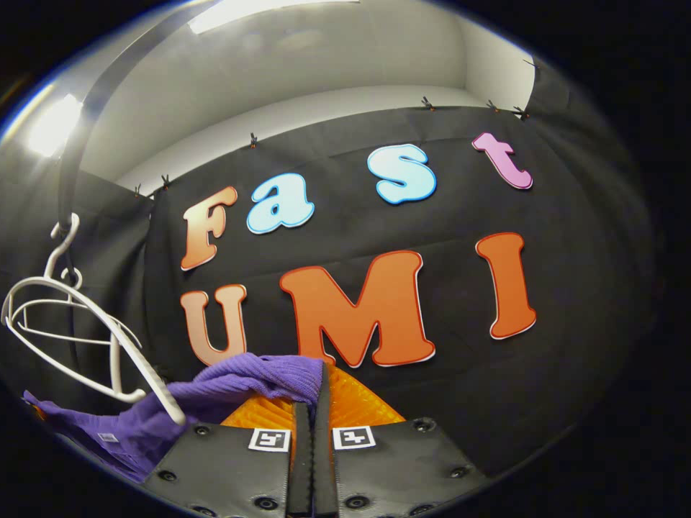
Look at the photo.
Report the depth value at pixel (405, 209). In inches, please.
23.9 inches.
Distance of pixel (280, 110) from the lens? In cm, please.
154.3 centimeters.
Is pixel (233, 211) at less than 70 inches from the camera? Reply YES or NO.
YES.
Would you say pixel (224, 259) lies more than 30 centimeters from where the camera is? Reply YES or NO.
YES.
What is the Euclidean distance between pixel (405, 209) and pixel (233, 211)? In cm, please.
60.3 centimeters.
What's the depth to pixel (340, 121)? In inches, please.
31.6 inches.
